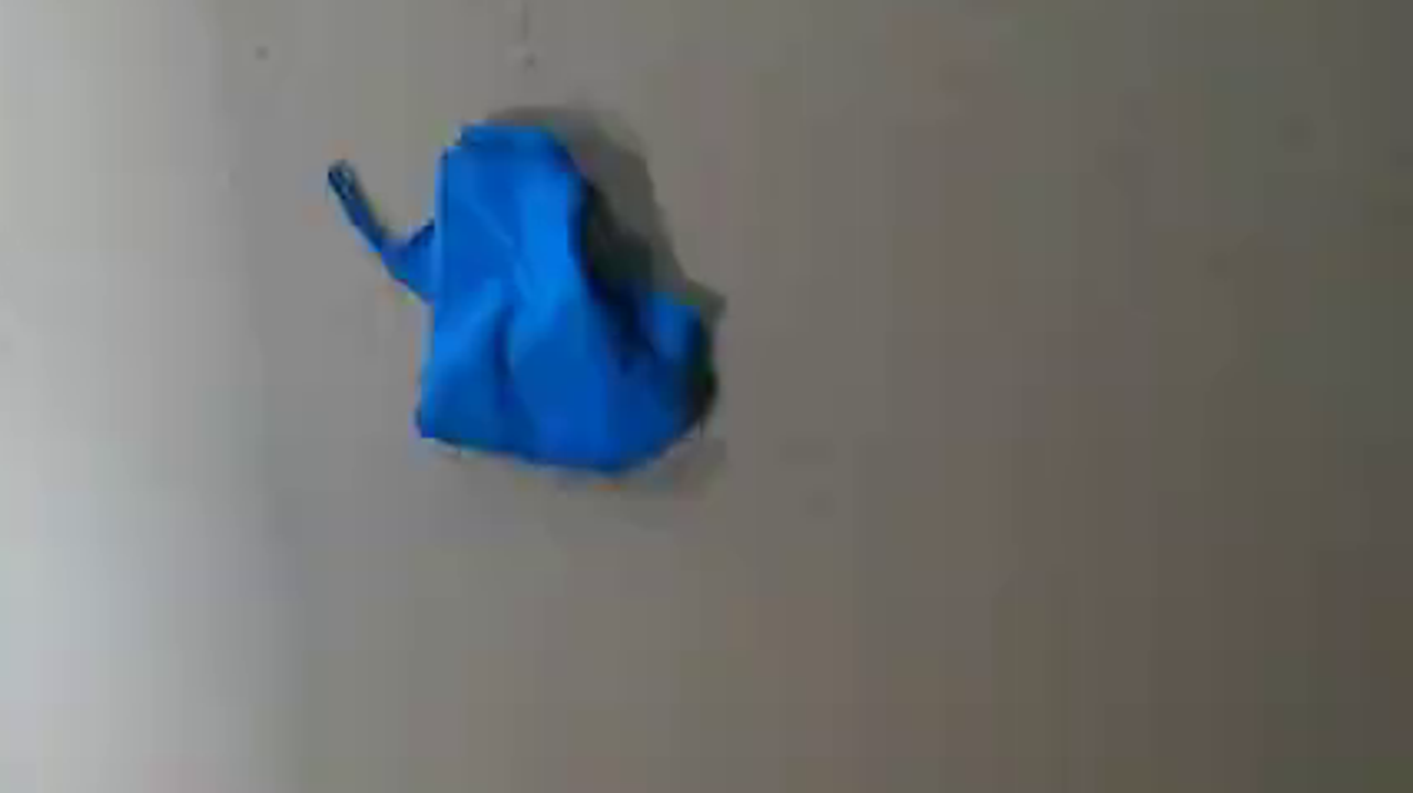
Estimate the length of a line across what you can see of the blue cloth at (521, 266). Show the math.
Actual size ≈ 15.5 cm
Edges: (472, 129), (595, 469)
Size in the image = √((595 - 472)² + (469 - 129)²) = 362 px
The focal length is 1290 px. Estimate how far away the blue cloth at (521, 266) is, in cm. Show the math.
Depth = focal length · actual size / size in the image = 1290 · 15.5 / 362 = 55.2 cm
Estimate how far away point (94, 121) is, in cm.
57.1
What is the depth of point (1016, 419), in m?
0.587
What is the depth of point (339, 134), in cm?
57.1
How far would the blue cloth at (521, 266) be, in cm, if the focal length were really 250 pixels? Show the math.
Depth = focal length · actual size / size in the image = 250 · 15.5 / 362 = 10.7 cm
